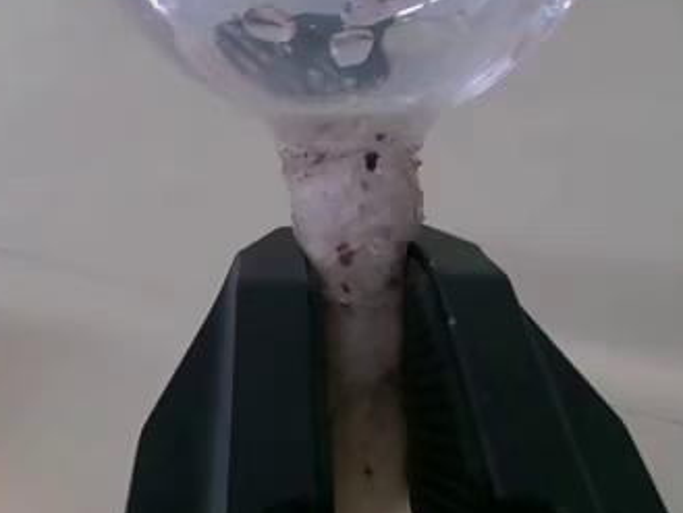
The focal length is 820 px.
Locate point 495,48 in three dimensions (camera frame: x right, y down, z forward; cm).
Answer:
(1.6, -2.1, 8.4)

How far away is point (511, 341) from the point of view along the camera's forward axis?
0.238ft

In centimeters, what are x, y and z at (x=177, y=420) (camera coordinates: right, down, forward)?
(-1.3, 1.3, 6.7)

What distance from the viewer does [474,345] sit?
71mm

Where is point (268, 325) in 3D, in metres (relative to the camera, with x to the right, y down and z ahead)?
(-0.006, 0.006, 0.072)

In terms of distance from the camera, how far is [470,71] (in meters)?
0.083

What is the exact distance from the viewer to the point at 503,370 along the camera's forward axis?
70 millimetres

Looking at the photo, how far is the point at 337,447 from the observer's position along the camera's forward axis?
85 millimetres

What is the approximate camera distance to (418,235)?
86 mm

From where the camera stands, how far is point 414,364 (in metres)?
0.081

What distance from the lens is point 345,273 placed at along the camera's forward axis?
8.2 cm

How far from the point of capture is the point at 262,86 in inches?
3.15
